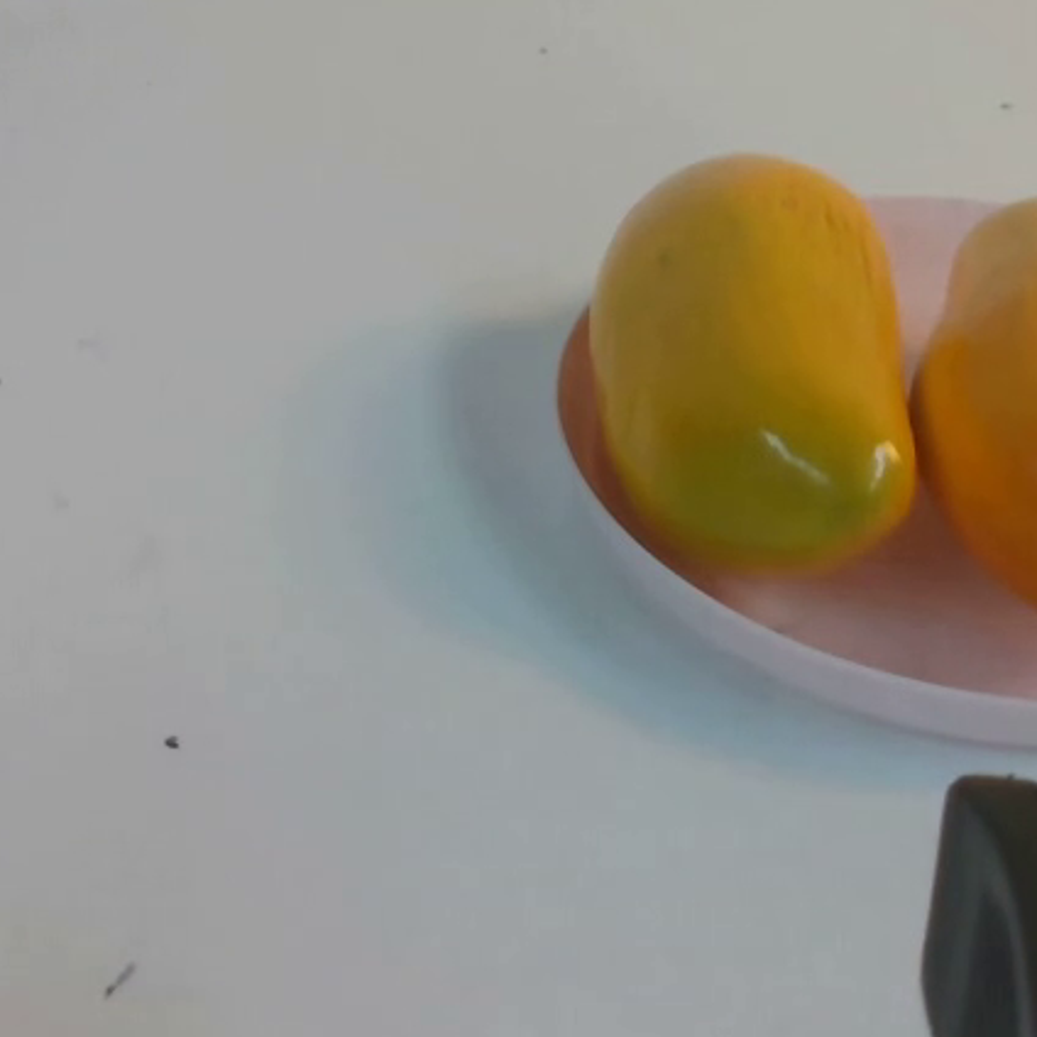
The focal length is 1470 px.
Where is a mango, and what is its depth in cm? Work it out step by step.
Location: (747, 333)
Edges: (594, 384), (898, 348)
Size in the image = √((898 - 594)² + (384 - 348)²) = 306 px
Actual size ≈ 6.2 cm
Distance = focal length × actual size / size in the image = 1470 × 6.2 / 306 = 29.8 cm
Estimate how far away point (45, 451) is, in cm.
35.6
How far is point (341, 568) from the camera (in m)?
0.320
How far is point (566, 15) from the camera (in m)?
0.535
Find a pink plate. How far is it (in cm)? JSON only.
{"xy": [903, 639], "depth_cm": 29.4}
